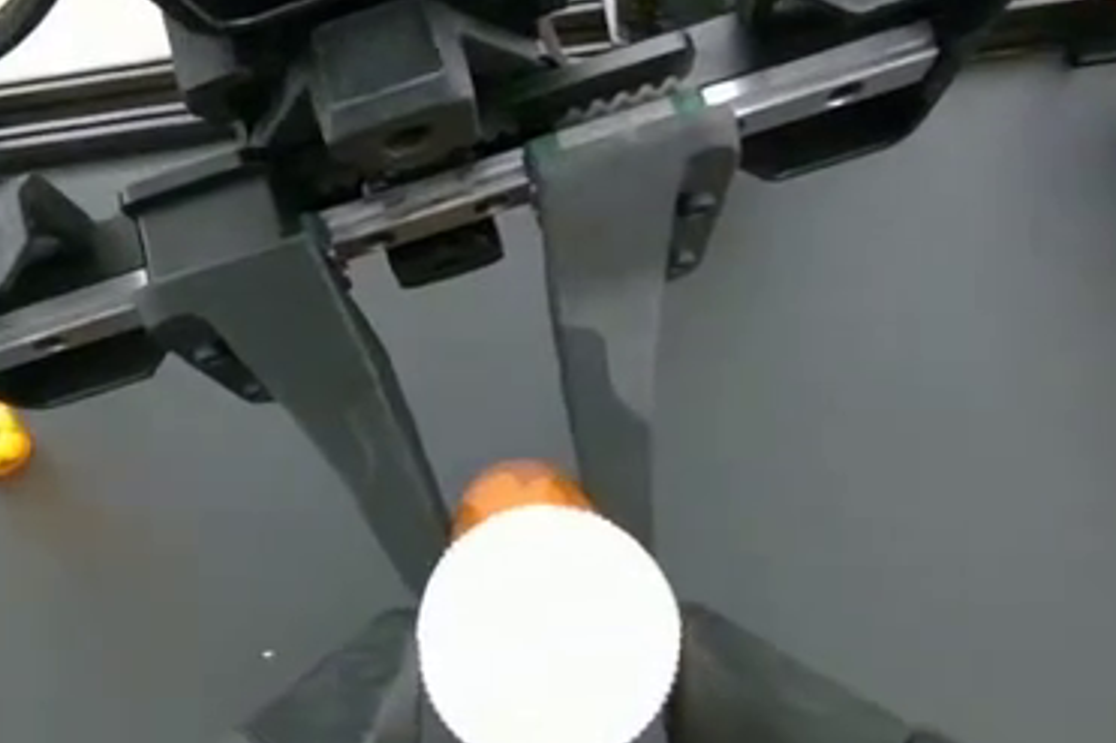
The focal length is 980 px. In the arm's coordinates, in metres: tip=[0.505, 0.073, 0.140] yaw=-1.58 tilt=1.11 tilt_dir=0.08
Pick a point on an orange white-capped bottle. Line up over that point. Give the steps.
Orange white-capped bottle: at (548, 609)
Where the gripper would land: (536, 638)
Gap right in the picture ≈ 0.002 m
Gap up in the picture ≈ -0.006 m (measured in the arm's xy plane; from this camera angle, the point appears above the landing spot)
Picture right, in the arm's axes = (cos(yaw), sin(yaw)) = (cos(-1.58), sin(-1.58)) = (-0.009, -1.000)
Picture up, in the arm's axes = (-sin(yaw), cos(yaw)) = (1.000, -0.009)
Move = gap right * picture right + gap up * picture up = 0.002 * (-0.009, -1.000) + (-0.006) * (1.000, -0.009) = (-0.006, -0.002) m
Goal = tip + move = (0.505, 0.073) + (-0.006, -0.002) = (0.499, 0.071) m
Distance to move = sqrt((-0.006)^2 + (-0.002)^2) = 0.006 m
Lined up already (within 0.02 m)? 0.006 < 0.02, so yes
